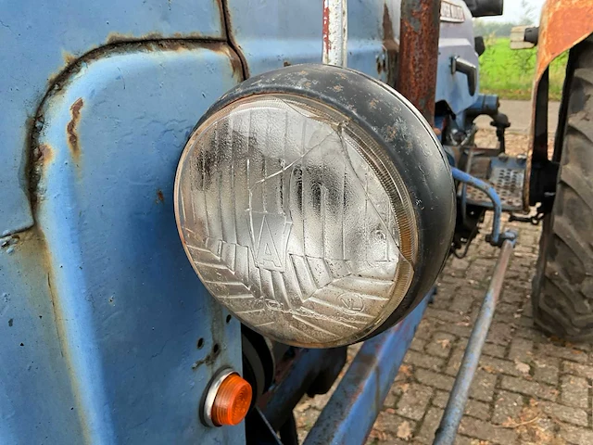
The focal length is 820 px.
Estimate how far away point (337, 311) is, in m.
0.509
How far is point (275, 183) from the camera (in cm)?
50.0
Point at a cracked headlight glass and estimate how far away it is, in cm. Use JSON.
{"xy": [296, 219], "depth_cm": 50.1}
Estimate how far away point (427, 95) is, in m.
0.736
